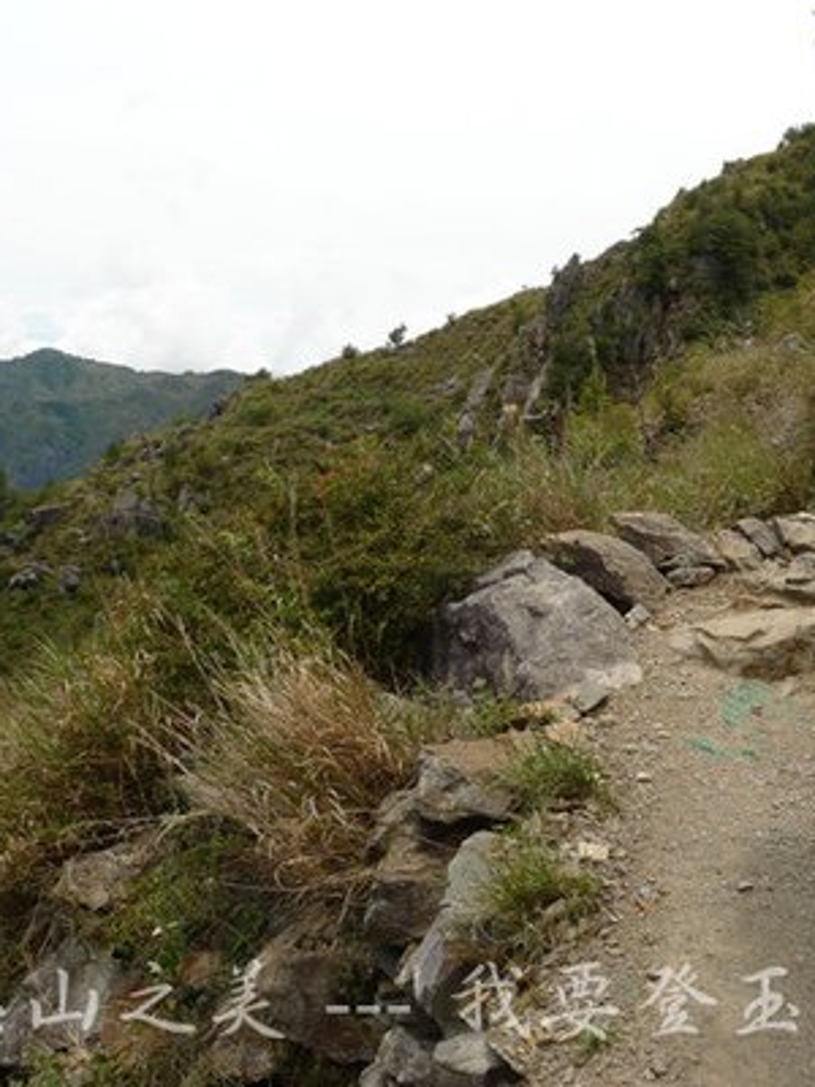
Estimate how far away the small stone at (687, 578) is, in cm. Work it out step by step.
Opposite edges: (665, 578), (717, 575)
Physical size ~ 34.0 cm
Size in pixels = sqrt((717 - 665)**2 + (578 - 575)**2) = 52 px
Focal length ~ 1220 px
Distance from the camera = focal length * physical size / size in pixels = 1220 * 34.0 / 52 = 797.7 cm
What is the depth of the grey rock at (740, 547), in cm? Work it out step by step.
Opposite edges: (722, 528), (750, 570)
Physical size ~ 34.6 cm
Size in pixels = sqrt((750 - 722)**2 + (570 - 528)**2) = 50 px
Distance from the camera = focal length * physical size / size in pixels = 1220 * 34.6 / 50 = 844.2 cm
